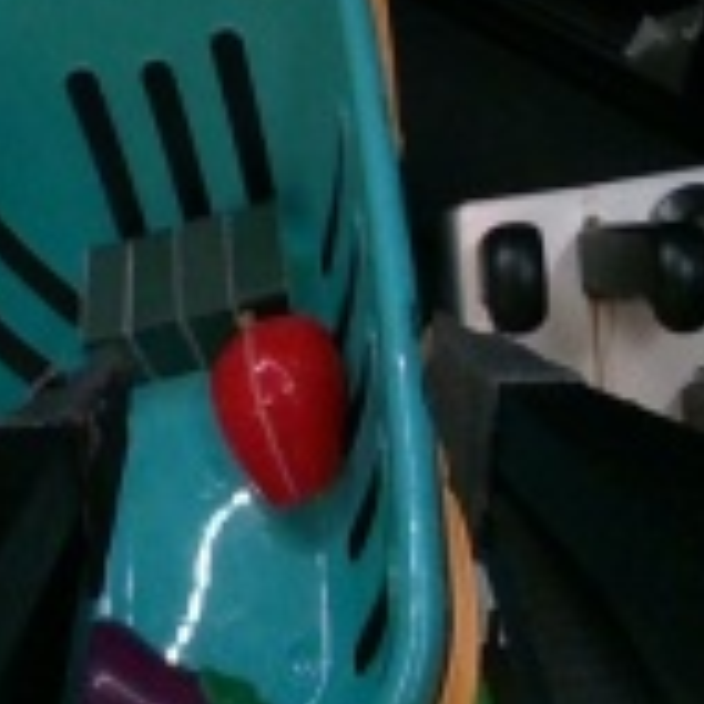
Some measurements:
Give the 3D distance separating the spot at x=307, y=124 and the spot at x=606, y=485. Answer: 278 mm
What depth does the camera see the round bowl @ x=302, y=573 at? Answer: I don't see a round bowl.
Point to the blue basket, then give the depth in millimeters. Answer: x=169, y=235, 365 mm
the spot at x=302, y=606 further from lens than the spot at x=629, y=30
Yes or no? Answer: no
